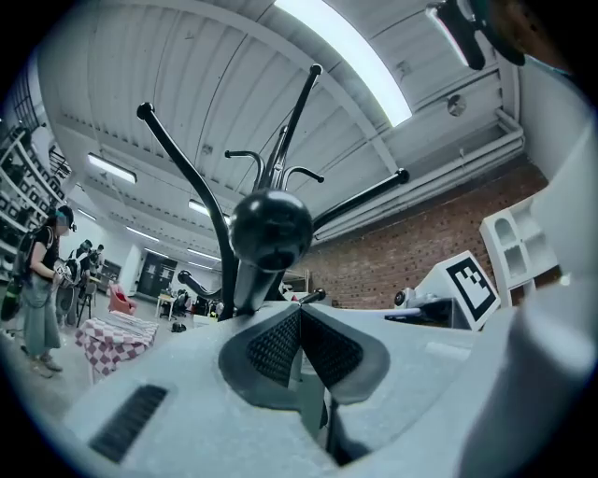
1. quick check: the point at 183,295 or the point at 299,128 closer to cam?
The nearer one is the point at 299,128.
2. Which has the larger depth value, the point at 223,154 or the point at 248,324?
The point at 223,154 is the more distant one.
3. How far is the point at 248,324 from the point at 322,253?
I'd say 2.62 m.
